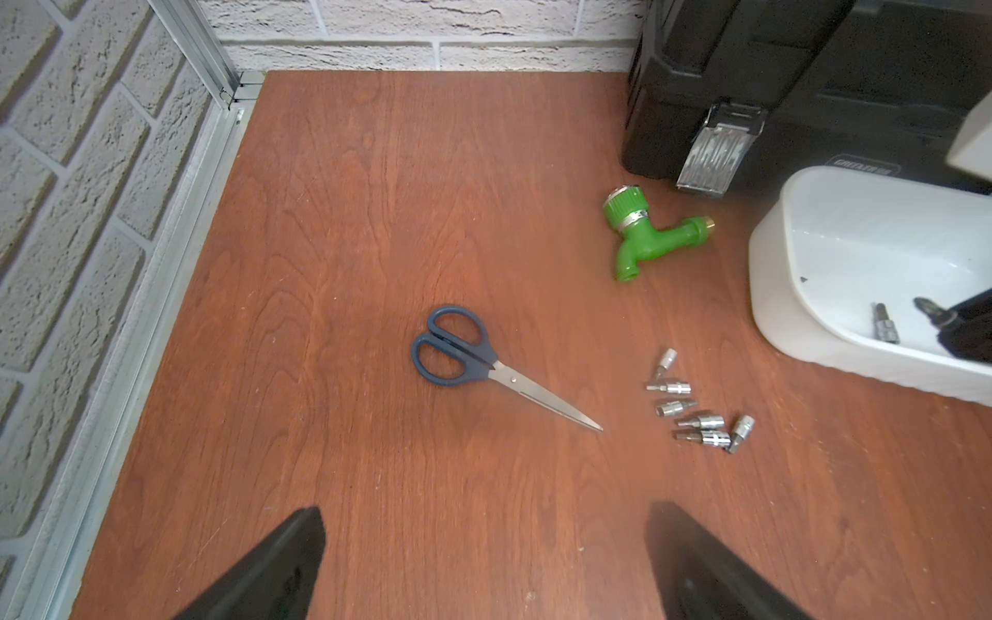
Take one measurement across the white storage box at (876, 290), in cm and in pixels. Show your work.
Actual size ≈ 17.5 cm
Endpoints: (860, 374), (898, 179)
Size in the image = √((898 - 860)² + (374 - 179)²) = 199 px
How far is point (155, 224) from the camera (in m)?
0.39
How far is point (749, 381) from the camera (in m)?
0.30
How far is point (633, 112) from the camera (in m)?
0.38
